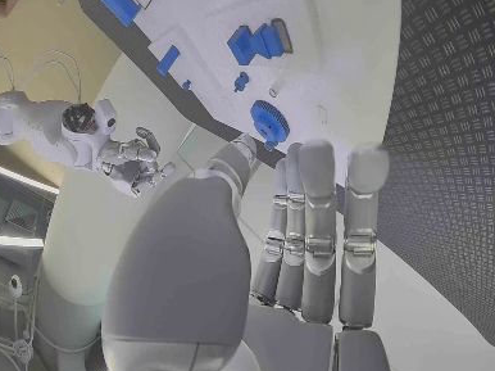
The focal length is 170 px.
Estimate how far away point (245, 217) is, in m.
1.22
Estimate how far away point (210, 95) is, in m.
0.29
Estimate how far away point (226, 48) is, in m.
0.16
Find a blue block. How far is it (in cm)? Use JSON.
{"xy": [239, 43], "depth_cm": 11.5}
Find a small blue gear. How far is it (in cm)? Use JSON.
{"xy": [269, 120], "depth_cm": 20.6}
